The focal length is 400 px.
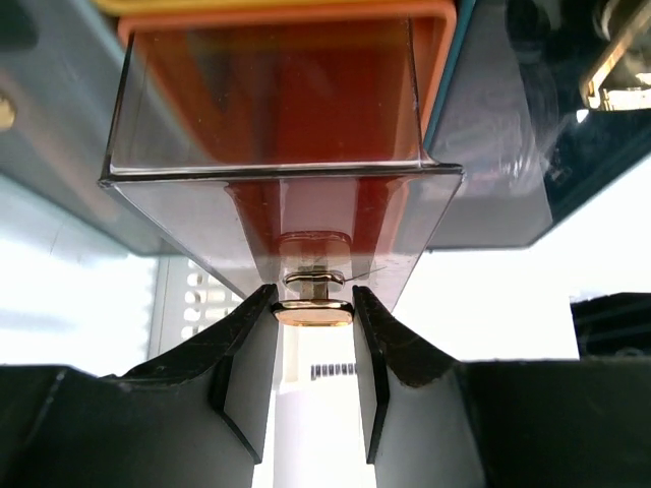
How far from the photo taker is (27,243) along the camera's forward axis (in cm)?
16.1

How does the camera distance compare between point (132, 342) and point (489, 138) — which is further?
point (132, 342)

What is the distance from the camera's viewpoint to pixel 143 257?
23.8 centimetres

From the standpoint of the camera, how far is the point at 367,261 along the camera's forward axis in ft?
0.397

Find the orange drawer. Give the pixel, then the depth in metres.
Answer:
(275,102), 0.077 metres

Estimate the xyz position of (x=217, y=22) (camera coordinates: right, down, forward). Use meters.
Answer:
(-0.023, -0.046, 0.080)

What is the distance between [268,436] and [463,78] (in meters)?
0.625

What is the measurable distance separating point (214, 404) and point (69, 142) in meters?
0.100

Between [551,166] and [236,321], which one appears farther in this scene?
[551,166]

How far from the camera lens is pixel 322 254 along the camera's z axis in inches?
4.50

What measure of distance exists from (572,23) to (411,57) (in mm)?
36

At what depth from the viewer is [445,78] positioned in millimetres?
97

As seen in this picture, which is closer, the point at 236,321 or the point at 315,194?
the point at 315,194

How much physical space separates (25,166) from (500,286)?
2.491 ft

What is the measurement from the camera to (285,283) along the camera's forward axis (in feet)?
0.453

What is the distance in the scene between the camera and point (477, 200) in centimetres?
16.9

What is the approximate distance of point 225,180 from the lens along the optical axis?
7.3 centimetres

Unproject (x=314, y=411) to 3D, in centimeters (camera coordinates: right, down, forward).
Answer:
(-2.4, 28.7, 70.6)
